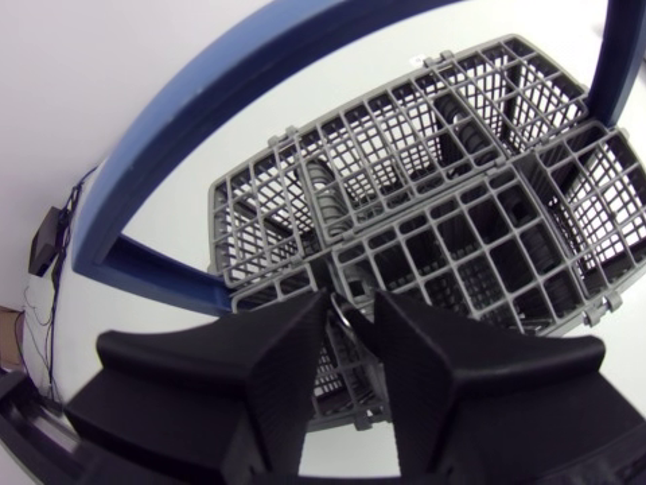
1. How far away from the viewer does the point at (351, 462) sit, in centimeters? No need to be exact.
Its depth is about 21 centimeters.
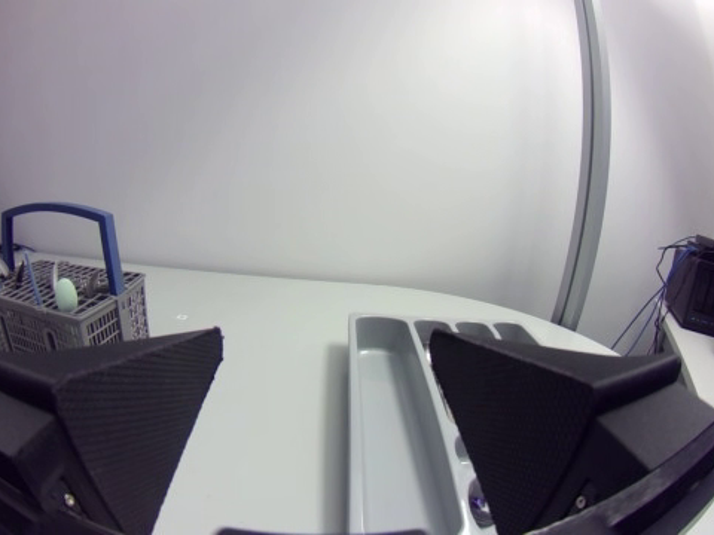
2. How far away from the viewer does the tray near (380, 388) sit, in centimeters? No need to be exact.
Its depth is about 41 centimeters.
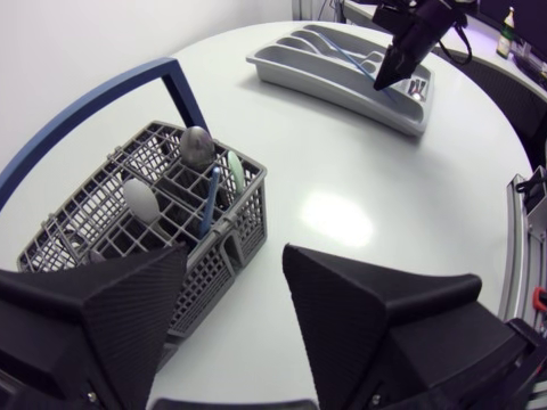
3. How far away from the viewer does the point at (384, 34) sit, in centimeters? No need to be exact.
Its depth is about 67 centimeters.
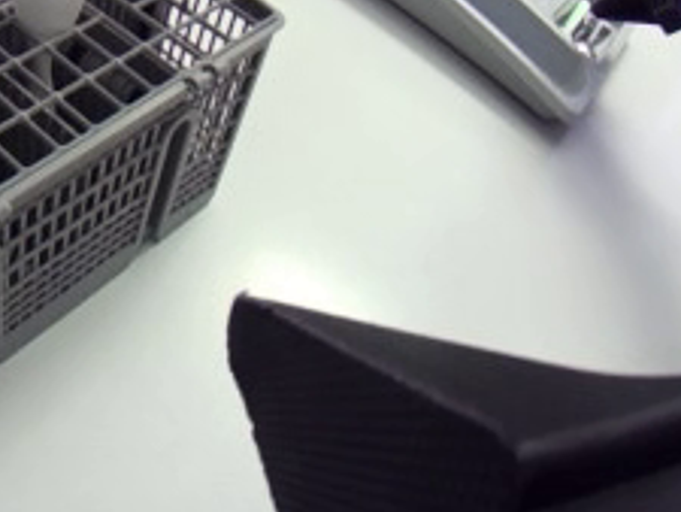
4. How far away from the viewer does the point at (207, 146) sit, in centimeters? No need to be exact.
Its depth is about 30 centimeters.
